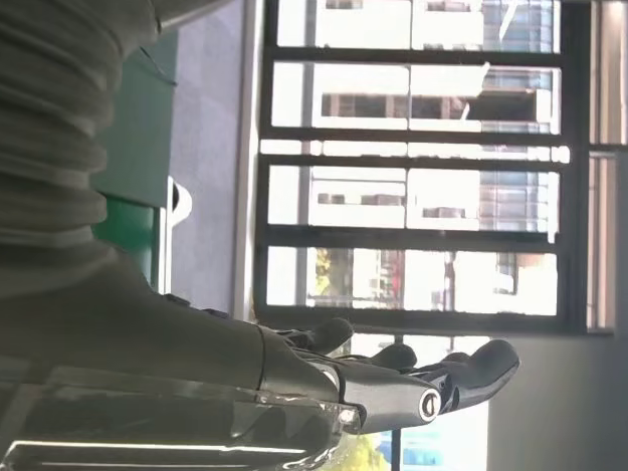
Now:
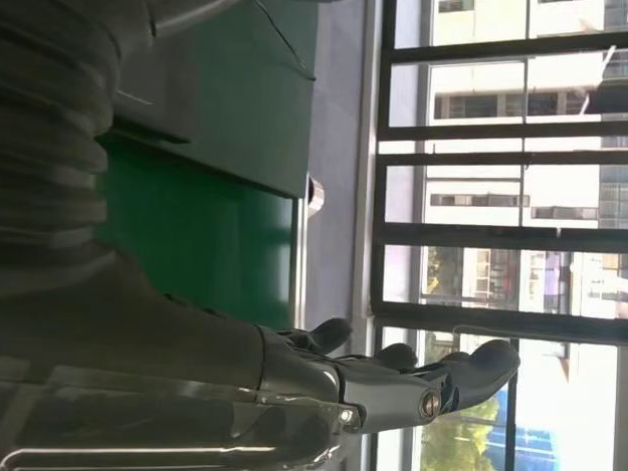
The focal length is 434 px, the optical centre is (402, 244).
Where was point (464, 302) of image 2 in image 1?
[354, 302]
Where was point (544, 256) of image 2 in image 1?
[430, 254]
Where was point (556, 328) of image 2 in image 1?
[441, 324]
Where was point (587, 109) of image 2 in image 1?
[468, 116]
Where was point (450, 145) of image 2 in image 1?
[337, 146]
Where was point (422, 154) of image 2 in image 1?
[307, 155]
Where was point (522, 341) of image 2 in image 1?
[410, 338]
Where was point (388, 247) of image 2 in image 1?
[272, 248]
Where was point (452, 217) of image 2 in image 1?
[340, 217]
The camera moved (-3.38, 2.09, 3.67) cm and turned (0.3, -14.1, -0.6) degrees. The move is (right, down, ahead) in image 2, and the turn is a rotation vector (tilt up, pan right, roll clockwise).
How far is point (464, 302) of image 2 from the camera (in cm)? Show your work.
In image 1: (354, 302)
Lens distortion: small
With the camera's turn undone = (354, 302) rotated by (-0.3, 14.1, 0.6) degrees = (461, 305)
Parallax in x = 461 - 464 = -3 px, too small to triangulate
Depth ≈ 281.9 cm
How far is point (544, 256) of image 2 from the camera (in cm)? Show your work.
In image 1: (430, 254)
Lens distortion: small
With the camera's turn undone = (430, 254) rotated by (-0.3, 14.1, 0.6) degrees = (541, 258)
Parallax in x = 541 - 544 = -3 px, too small to triangulate
Depth ≈ 266.5 cm
